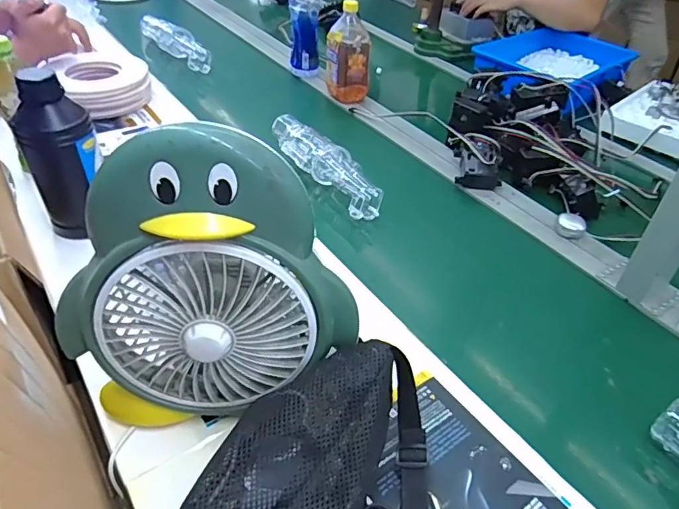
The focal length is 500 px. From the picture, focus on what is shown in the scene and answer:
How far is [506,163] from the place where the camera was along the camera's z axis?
92.6cm

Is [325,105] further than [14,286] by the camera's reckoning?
Yes

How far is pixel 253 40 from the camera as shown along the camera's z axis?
1.485m

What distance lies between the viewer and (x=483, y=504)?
1.510 feet

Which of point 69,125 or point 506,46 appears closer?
point 69,125

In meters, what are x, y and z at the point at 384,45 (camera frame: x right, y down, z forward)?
(0.130, -0.600, 1.425)

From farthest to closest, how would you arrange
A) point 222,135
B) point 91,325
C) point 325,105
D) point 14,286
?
point 325,105 → point 14,286 → point 91,325 → point 222,135

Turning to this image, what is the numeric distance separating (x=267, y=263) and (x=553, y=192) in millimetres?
678

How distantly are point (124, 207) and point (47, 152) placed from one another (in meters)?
0.338

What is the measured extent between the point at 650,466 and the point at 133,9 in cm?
180.1

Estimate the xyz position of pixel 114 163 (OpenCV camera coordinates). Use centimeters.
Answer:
(-16.5, -6.7, 38.2)

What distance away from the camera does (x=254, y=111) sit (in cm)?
153.1

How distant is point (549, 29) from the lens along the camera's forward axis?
4.616 ft

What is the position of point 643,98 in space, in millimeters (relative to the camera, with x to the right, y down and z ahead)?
(749, -384, 1180)

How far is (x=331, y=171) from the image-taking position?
2.839 feet

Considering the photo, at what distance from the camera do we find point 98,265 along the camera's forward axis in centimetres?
41.5

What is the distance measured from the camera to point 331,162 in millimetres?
866

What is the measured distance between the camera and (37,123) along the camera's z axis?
25.13 inches

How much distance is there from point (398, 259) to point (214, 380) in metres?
0.664

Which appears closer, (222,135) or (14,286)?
(222,135)

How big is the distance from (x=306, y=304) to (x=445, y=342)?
2.281 ft

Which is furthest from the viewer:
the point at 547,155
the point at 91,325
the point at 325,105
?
the point at 325,105

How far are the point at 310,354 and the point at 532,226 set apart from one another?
509mm
